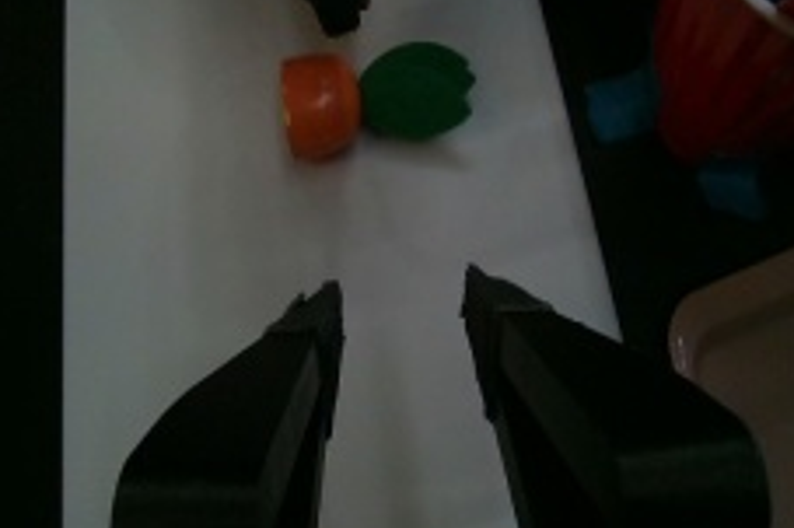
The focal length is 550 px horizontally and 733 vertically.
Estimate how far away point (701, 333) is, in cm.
23.5
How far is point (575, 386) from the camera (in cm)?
8.7
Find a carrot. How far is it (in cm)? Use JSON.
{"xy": [323, 103], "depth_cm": 26.3}
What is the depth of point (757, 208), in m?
0.244
